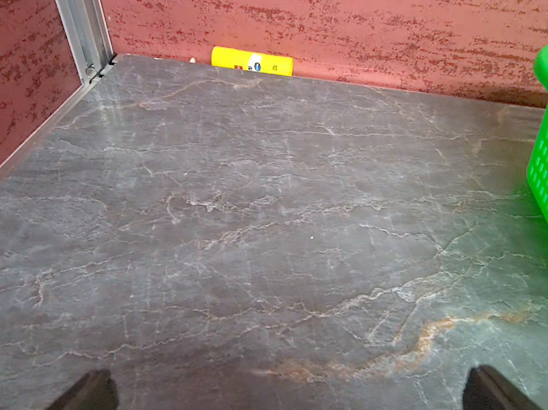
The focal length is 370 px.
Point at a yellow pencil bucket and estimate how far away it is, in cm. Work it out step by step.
Position in the image: (233, 59)
Endpoints: (211, 55), (292, 67)
Apparent size = √((292 − 211)² + (67 − 55)²) = 82 px
Actual size ≈ 9.7 cm
Depth = focal length × actual size ÷ apparent size = 370 × 9.7 ÷ 82 = 43.8 cm
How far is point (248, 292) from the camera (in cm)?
22.2
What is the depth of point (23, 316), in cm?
20.2
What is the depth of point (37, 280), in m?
0.22
